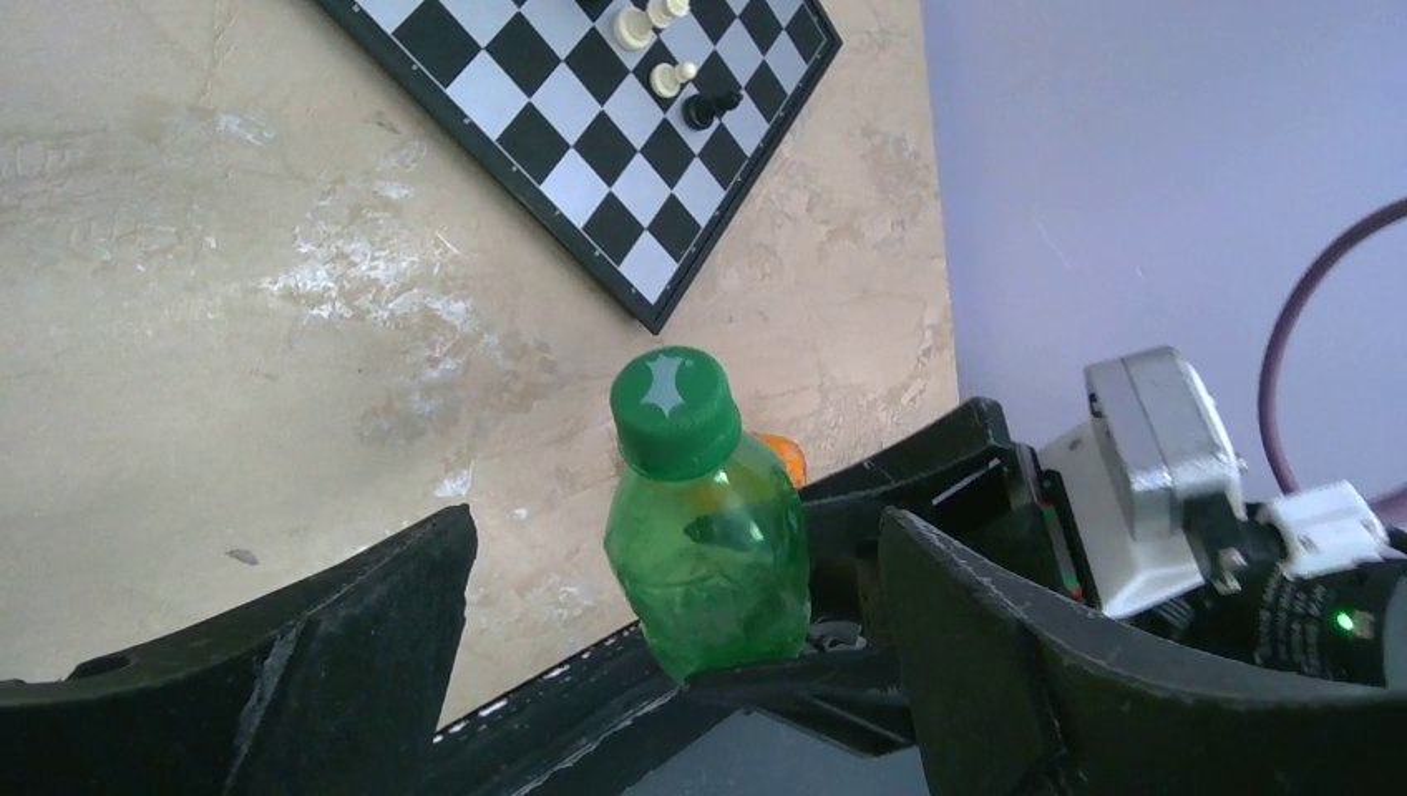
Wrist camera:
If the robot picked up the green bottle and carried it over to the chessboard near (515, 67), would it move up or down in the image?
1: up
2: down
1
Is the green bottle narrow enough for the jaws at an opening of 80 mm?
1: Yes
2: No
1
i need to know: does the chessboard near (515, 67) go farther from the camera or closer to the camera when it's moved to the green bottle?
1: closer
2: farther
1
